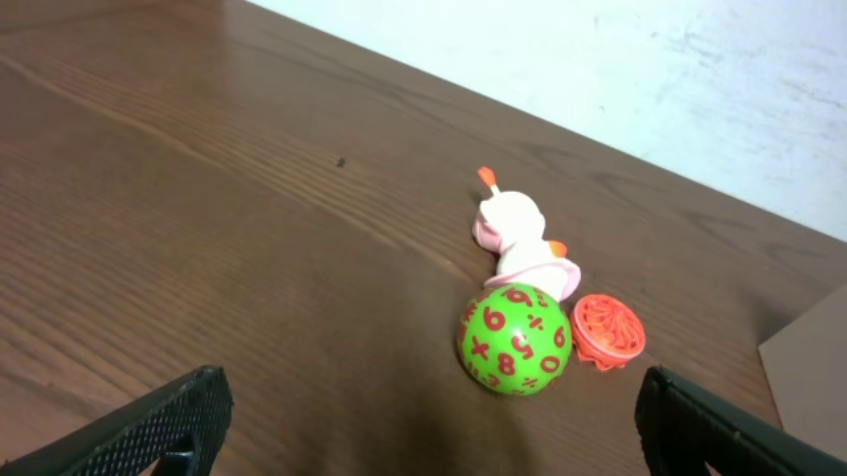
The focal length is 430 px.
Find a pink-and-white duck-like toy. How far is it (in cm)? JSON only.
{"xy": [534, 265], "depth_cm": 29.3}
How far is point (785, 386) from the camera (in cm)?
31.1
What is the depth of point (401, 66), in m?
0.601
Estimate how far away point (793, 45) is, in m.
0.458
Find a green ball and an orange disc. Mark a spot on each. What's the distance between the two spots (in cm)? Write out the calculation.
Green ball: at (512, 339), depth ≈ 22.6 cm
Orange disc: at (606, 328), depth ≈ 29.5 cm
Difference in the image plane ≈ 7.9 cm
Depth difference = 29.5 - 22.6 = 6.9 cm
Distance = sqrt(difference in the image plane^2 + depth difference^2) = sqrt(7.9^2 + 6.9^2) = 10.5 cm
